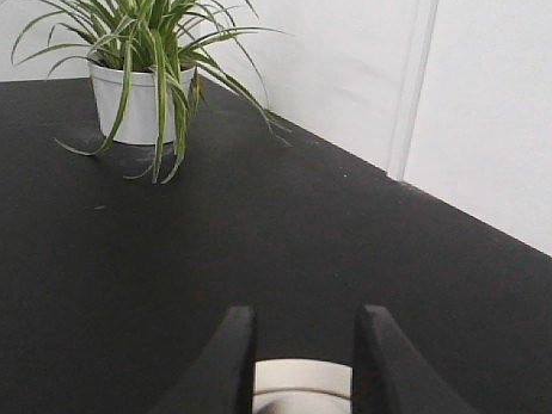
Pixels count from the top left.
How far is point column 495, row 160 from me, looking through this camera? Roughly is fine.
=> around 85 cm
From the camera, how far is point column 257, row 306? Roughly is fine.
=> around 64 cm
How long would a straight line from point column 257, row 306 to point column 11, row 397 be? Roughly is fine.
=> around 25 cm
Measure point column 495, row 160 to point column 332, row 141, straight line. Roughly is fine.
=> around 37 cm
